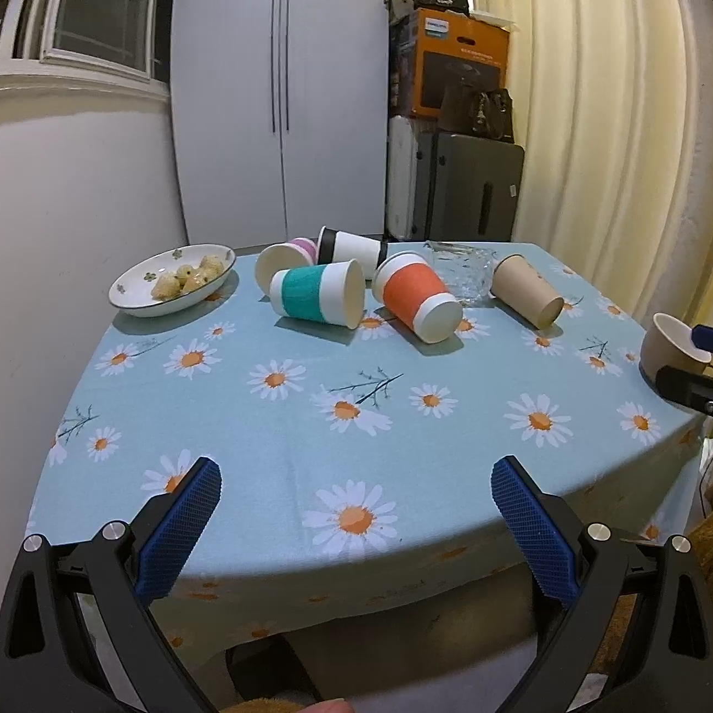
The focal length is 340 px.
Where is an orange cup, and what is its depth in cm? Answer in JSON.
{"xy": [420, 302], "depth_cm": 32.9}
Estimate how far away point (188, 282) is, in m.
0.403
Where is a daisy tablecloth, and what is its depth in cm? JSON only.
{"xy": [302, 439], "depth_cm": 26.0}
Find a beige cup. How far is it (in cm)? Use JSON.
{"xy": [527, 296], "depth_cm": 37.1}
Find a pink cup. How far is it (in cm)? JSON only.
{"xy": [283, 258], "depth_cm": 38.9}
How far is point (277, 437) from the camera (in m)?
0.259
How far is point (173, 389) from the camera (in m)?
0.297
